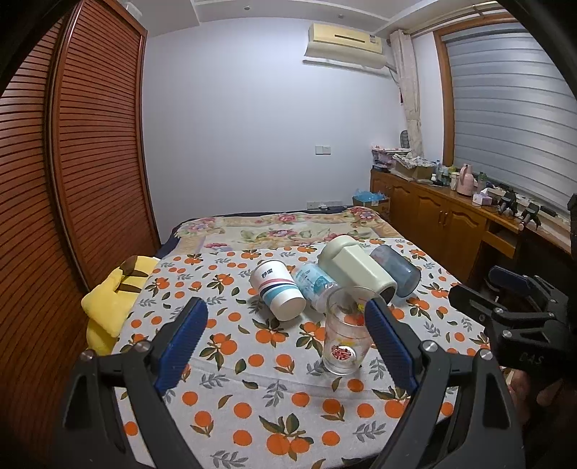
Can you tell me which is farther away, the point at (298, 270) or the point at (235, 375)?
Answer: The point at (298, 270).
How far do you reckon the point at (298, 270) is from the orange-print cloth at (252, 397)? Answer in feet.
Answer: 0.7 ft.
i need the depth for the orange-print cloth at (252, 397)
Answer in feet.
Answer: 0.7 ft.
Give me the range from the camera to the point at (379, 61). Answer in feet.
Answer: 5.5 ft.
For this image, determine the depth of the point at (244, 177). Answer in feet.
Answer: 7.1 ft.
